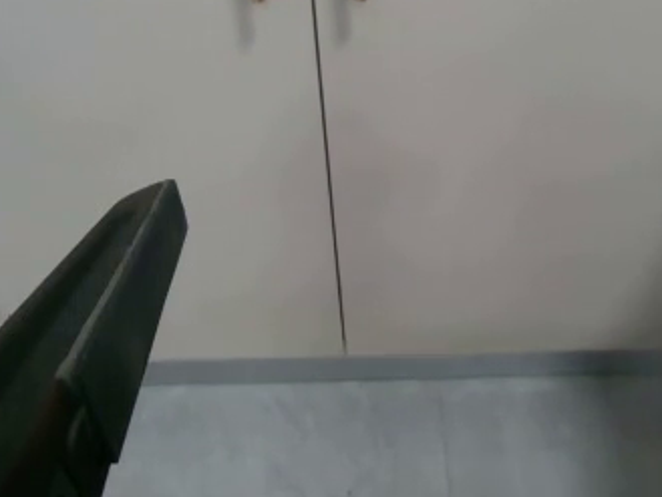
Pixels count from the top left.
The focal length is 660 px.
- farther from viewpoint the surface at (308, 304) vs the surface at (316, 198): surface at (308, 304)
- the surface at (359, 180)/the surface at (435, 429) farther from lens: surface at (435, 429)
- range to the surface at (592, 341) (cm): 81.4
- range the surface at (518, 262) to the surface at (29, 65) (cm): 52.9
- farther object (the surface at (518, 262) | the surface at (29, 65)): surface at (518, 262)
